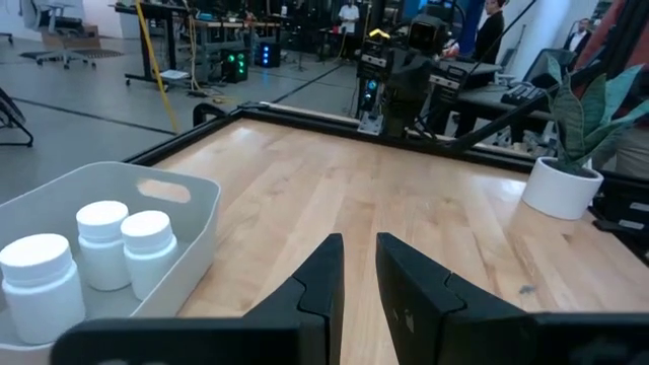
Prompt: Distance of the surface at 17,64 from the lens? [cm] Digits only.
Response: 469.2

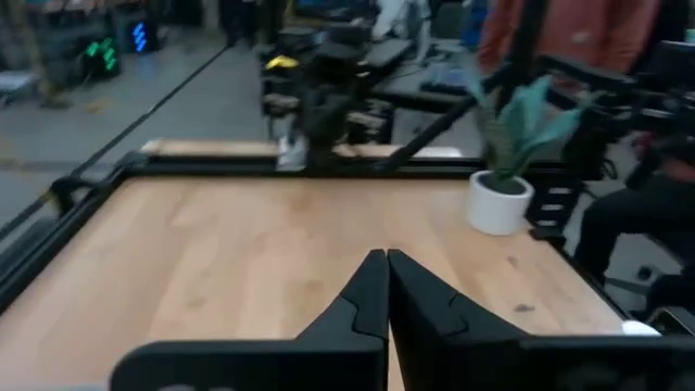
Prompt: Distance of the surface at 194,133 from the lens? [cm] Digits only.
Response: 288.7

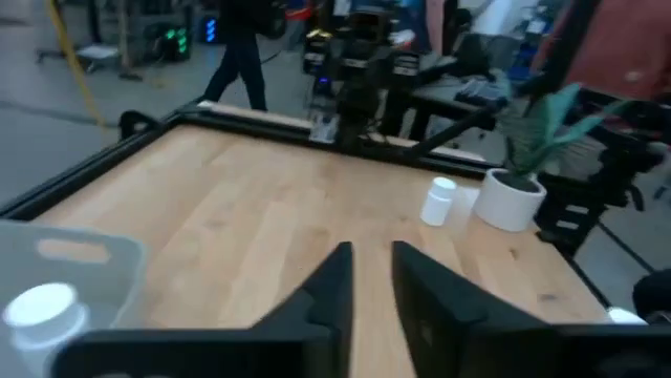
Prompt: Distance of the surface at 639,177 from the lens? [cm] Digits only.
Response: 74.1

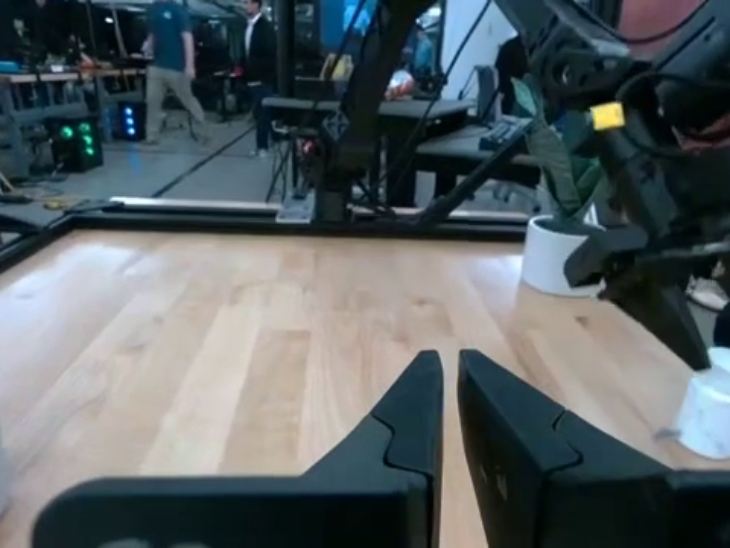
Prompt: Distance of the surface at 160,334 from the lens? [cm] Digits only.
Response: 47.4

